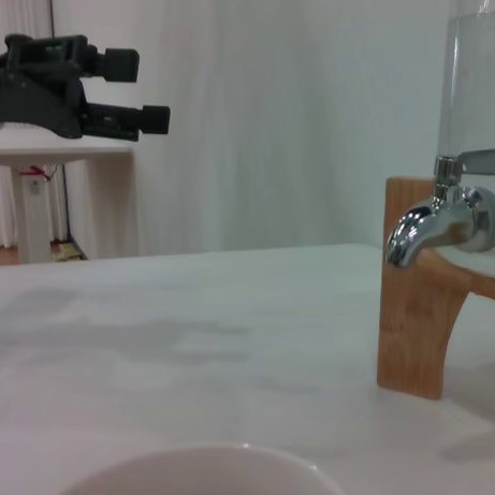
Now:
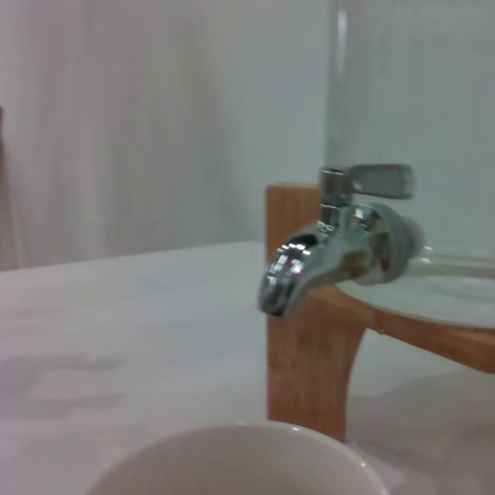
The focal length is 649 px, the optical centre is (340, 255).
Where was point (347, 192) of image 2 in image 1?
[456, 174]
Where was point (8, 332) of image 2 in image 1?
[161, 301]
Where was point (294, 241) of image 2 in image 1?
[412, 212]
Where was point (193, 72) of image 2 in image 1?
[316, 93]
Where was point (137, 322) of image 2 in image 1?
[264, 301]
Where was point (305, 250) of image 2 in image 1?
[420, 219]
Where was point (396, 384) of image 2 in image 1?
[488, 362]
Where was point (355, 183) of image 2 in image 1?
[463, 165]
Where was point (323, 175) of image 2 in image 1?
[439, 161]
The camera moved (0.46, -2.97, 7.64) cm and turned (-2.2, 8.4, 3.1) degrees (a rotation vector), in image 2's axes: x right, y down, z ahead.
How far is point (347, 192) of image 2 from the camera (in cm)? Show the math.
Match in image 1: (456, 174)
Lens distortion: small
With the camera's turn undone = (456, 174) rotated by (2.2, -8.4, -3.1) degrees = (355, 146)
Parallax in y = 146 - 192 = -46 px
Pixels from centre = 146 - 255 = -109 px
Depth = (focal length · move down - pixels from centre · move ahead) / parallax = (649 · (-2.97) - (-109) · 7.64) / (-46) = (-1927.53 - (-832.76)) / (-46) = -1094.77 / (-46) = 23.8 cm
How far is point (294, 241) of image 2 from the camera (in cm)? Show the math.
Match in image 1: (412, 212)
Lens distortion: small
With the camera's turn undone = (412, 212) rotated by (2.2, -8.4, -3.1) degrees = (314, 186)
Parallax in y = 186 - 241 = -55 px
Pixels from centre = 186 - 255 = -69 px
Depth = (focal length · move down - pixels from centre · move ahead) / parallax = (649 · (-2.97) - (-69) · 7.64) / (-55) = (-1927.53 - (-527.16)) / (-55) = -1400.37 / (-55) = 25.5 cm
